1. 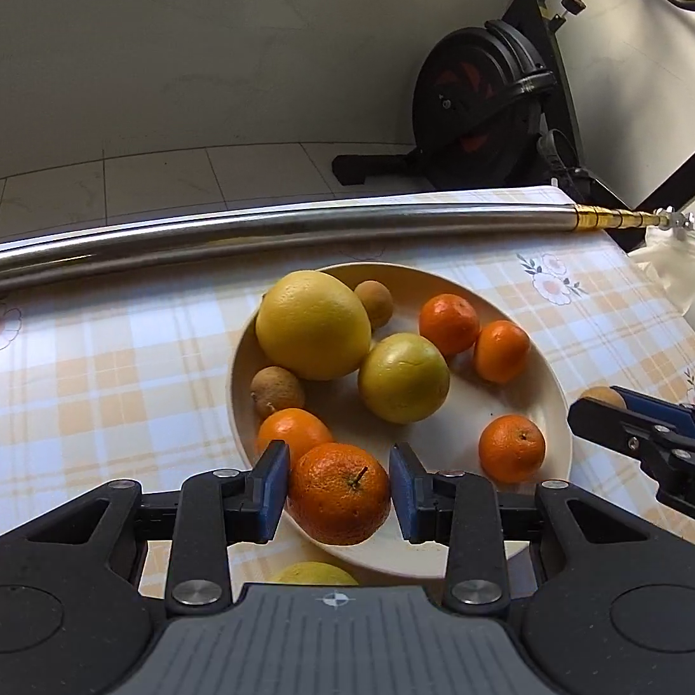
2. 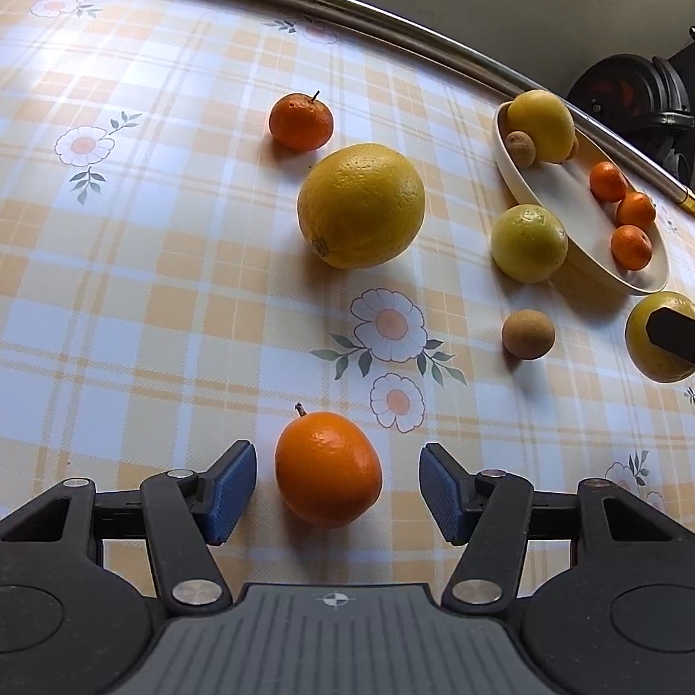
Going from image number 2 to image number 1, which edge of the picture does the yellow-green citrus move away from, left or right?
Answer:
right
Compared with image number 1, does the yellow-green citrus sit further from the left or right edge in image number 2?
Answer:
left
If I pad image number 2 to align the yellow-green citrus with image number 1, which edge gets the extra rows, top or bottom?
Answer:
top
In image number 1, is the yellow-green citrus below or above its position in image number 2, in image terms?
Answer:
below
